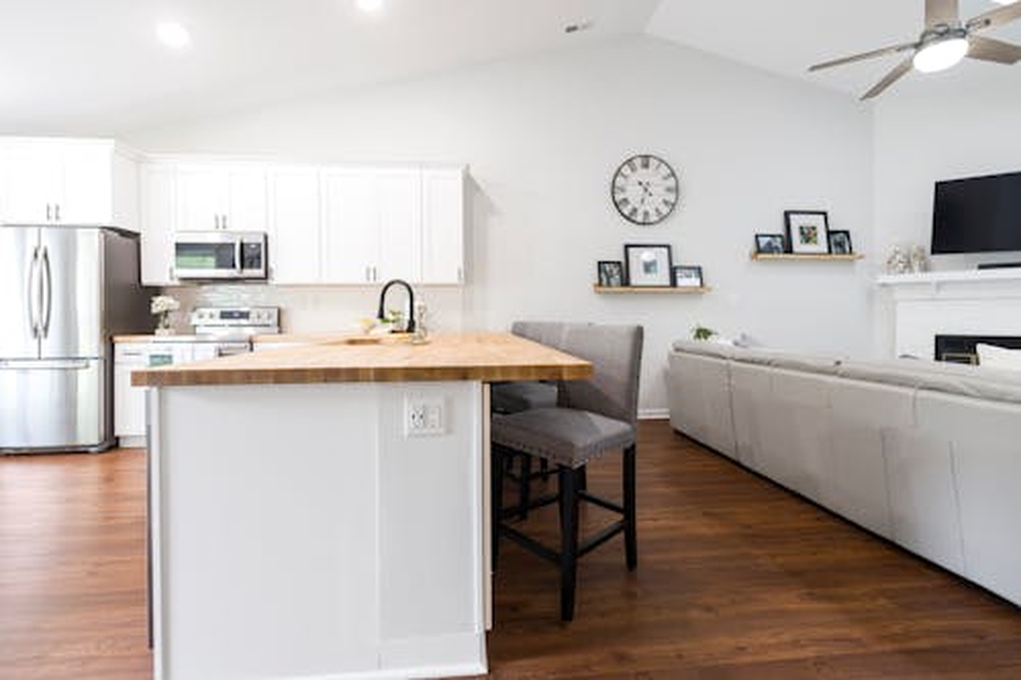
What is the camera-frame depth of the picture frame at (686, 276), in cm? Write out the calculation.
Edge pixels: (672, 276), (703, 276)
True size parallel to the image plane ~ 29.9 cm
Size in the image = 703 - 672 = 31 px
Focal length ~ 510 px
Depth = focal length * true size / size in the image = 510 * 29.9 / 31 = 491.9 cm
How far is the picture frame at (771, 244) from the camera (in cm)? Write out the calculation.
Edge pixels: (754, 244), (784, 244)
True size parallel to the image plane ~ 30.2 cm
Size in the image = 784 - 754 = 30 px
Depth = focal length * true size / size in the image = 510 * 30.2 / 30 = 513.4 cm
